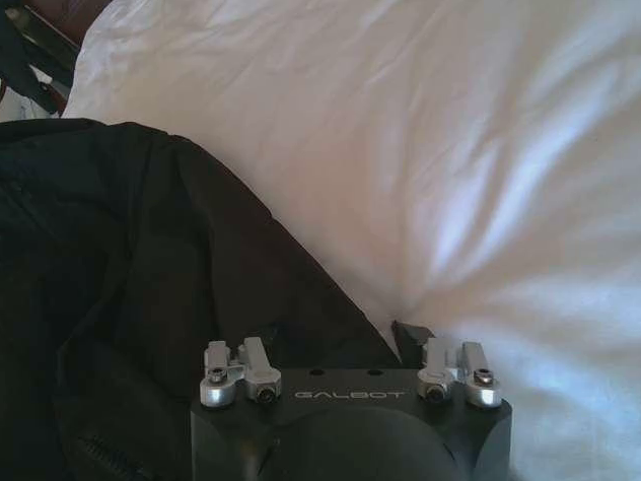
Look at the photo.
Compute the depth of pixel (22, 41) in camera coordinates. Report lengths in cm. 226.7
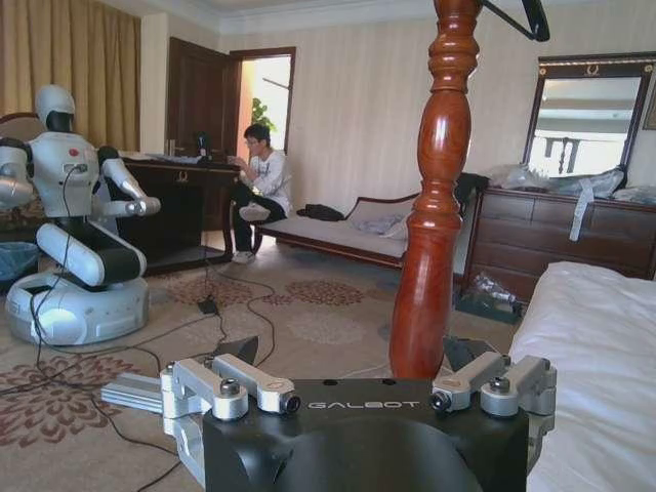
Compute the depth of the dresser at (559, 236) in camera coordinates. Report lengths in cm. 279.4
